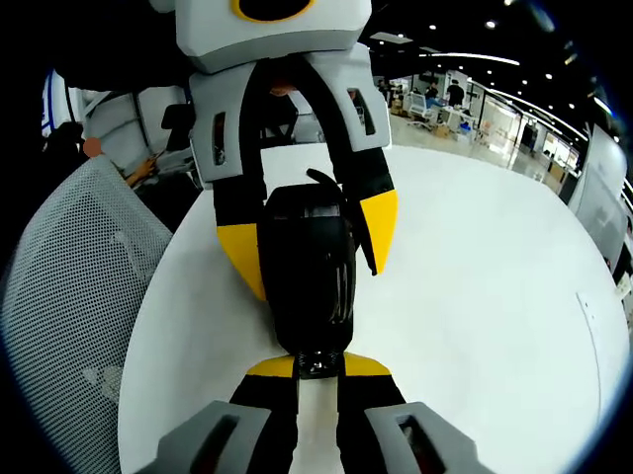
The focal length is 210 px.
### How far into the scene is pixel (437, 277), counting from the camera?
Options: 0.290 m | 0.167 m
0.167 m

### In this picture, how far from the camera is pixel (487, 276)?
Options: 0.115 m | 0.237 m | 0.165 m
0.165 m

### Measure how far pixel (412, 118) and pixel (437, 277) are from each other.
Options: 4.545 m | 9.739 m | 2.121 m | 0.990 m
4.545 m

### Now determine: pixel (276, 340) or pixel (412, 118), which is farther from the camera?
Options: pixel (276, 340) | pixel (412, 118)
pixel (412, 118)

### What's the camera depth reading for pixel (267, 303)?
Options: 0.156 m | 0.041 m | 0.080 m
0.156 m

### Give me the depth of pixel (448, 124).
Options: 2.019 m | 2.910 m
2.910 m

### Is pixel (370, 227) nearer than 0.051 m to the camera or not?
Options: Yes | No
No

### How far do you reckon pixel (267, 303) is from pixel (370, 227)?
Options: 0.142 m | 0.200 m | 0.100 m | 0.071 m
0.100 m

